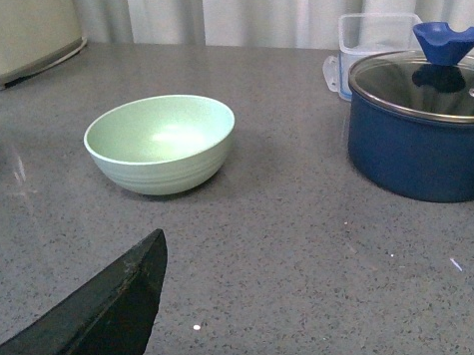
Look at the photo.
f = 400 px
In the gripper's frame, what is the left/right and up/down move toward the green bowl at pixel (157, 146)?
The in-plane displacement from the gripper axis to the green bowl at pixel (157, 146) amounts to 6.0 inches left and 5.5 inches down.
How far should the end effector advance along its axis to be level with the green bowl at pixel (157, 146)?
For the fingertips to be even with the green bowl at pixel (157, 146), the arm must advance 11.7 inches.
